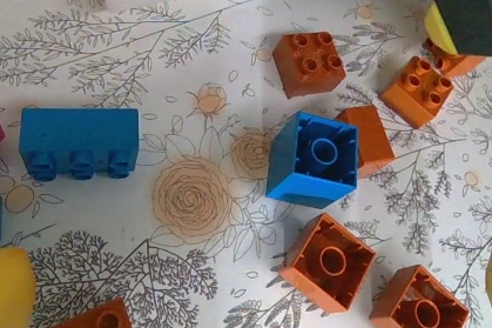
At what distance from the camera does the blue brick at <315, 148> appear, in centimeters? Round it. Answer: 22 centimeters
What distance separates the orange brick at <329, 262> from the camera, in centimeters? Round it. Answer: 21 centimeters
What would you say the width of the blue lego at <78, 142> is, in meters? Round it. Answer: 0.03 meters
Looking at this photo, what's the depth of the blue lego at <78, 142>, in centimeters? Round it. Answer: 19 centimeters
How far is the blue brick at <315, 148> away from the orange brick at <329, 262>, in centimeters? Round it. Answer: 5 centimeters
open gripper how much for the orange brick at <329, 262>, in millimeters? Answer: 34 millimeters
